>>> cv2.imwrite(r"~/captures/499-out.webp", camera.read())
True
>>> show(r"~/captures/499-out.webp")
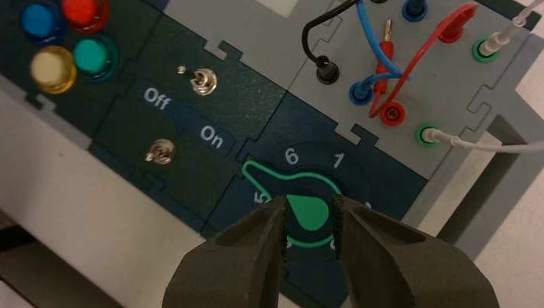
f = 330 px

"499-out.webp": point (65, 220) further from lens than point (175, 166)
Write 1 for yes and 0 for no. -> 1
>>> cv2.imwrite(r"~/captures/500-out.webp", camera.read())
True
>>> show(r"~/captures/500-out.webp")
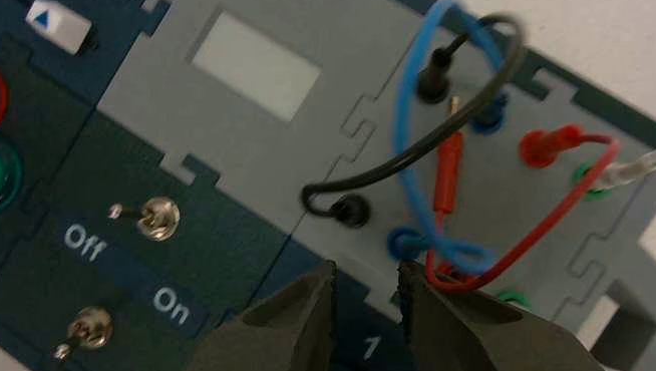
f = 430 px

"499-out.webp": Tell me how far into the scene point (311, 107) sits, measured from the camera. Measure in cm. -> From where the picture was taken, point (311, 107) is about 19.7 cm away.
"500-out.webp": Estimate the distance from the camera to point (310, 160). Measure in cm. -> The distance between the camera and point (310, 160) comes out to 16.7 cm.
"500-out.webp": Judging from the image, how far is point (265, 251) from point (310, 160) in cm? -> A string stretched from point (265, 251) to point (310, 160) would measure 3.9 cm.
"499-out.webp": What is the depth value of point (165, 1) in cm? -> From the look of it, point (165, 1) is 21.5 cm from the camera.
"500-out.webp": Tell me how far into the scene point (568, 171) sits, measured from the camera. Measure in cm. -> Measured from the camera, point (568, 171) is 15.3 cm away.
